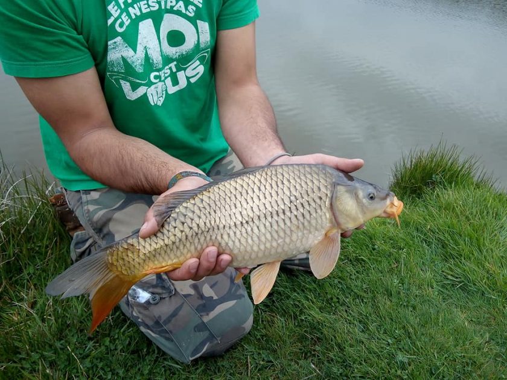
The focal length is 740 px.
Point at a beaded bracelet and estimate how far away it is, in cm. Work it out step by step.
Position in the image: (186, 175)
Opposite edges: (169, 181), (207, 175)
Apparent size = √((207 − 169)² + (181 − 175)²) = 38 px
Physical size ≈ 6.3 cm
Depth = focal length × physical size / apparent size = 740 × 6.3 / 38 = 122.7 cm
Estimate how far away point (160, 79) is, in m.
1.402
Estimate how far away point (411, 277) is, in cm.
150.1
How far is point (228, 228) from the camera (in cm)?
111.0
